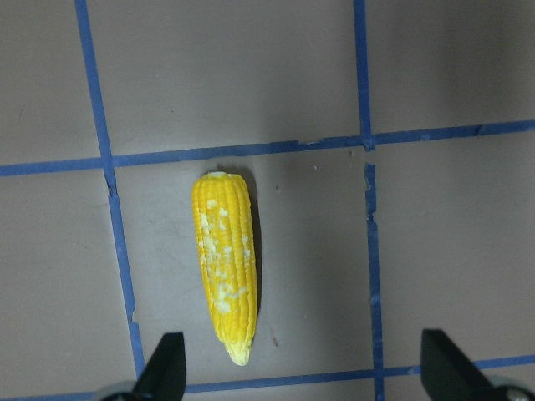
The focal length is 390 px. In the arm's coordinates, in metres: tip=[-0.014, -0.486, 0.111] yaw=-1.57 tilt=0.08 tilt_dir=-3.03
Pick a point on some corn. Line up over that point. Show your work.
Corn: at (220, 195)
Going straight down, the gripper lands at: (281, 228)
Offset right in the image ≈ -0.050 m
Offset up in the image ≈ 0.036 m
Image right, in the arm's axes = (cos(yaw), sin(yaw)) = (cos(-1.57), sin(-1.57)) = (0.001, -1.000)
Image up, in the arm's axes = (-sin(yaw), cos(yaw)) = (1.000, 0.001)
Move = offset right * image right + offset up * image up = -0.050 * (0.001, -1.000) + 0.036 * (1.000, 0.001) = (0.036, 0.050) m
Goal = tip + move = (-0.014, -0.486) + (0.036, 0.050) = (0.022, -0.436) m
Length of the move = sqrt(0.036^2 + 0.050^2) = 0.062 m
Lined up before the move (within 0.02 m)? 0.062 >= 0.02, so no
